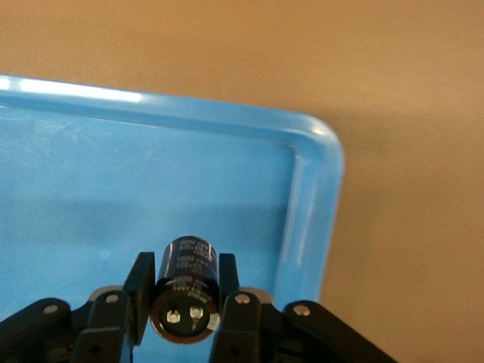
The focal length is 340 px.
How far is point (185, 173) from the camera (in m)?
0.27
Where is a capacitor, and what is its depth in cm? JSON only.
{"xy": [185, 317], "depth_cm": 13.1}
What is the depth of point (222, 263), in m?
0.15
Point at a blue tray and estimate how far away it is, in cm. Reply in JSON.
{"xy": [55, 179], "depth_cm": 26.3}
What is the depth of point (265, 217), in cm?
27.2
